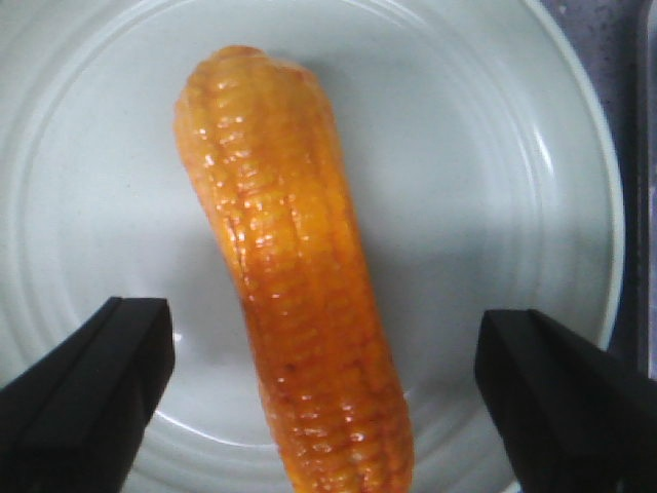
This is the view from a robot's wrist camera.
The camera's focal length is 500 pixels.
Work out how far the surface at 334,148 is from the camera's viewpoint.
~128 millimeters.
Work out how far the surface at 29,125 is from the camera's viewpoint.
~153 millimeters.
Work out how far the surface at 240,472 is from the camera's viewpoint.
~155 millimeters.
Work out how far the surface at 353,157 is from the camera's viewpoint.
~160 millimeters.
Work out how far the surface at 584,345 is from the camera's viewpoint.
~91 millimeters.
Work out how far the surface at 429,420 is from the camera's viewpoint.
~158 millimeters.
